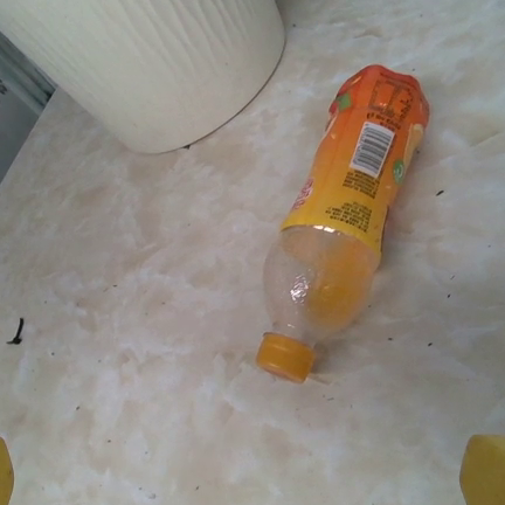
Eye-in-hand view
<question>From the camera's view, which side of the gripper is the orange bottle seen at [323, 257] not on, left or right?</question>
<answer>left</answer>
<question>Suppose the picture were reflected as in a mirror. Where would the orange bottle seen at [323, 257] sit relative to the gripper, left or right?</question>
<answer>left</answer>
